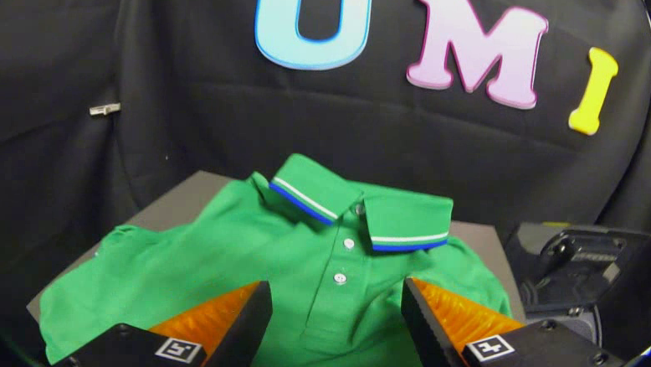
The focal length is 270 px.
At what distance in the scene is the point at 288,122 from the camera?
28.54 inches

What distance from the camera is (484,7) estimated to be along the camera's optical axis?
432 millimetres

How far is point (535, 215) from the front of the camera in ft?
2.29

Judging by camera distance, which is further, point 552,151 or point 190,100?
point 190,100

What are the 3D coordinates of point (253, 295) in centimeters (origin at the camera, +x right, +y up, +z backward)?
(-3.5, -6.3, -11.8)

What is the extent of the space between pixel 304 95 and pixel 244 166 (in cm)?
33.1

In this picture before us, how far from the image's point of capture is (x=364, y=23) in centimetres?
53.8

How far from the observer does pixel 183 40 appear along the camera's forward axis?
2.076ft

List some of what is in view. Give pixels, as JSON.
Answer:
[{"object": "grey board", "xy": [177, 198]}, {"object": "collar", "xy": [369, 204]}]

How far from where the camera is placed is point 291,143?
0.76 m

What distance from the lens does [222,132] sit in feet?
2.58

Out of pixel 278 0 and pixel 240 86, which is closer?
pixel 278 0

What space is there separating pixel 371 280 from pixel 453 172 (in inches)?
25.15

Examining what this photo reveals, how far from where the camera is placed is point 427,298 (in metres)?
0.11

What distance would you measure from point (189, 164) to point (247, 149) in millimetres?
272

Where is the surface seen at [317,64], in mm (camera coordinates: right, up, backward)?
(-24, 343, -618)

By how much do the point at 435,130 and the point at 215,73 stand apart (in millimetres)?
650
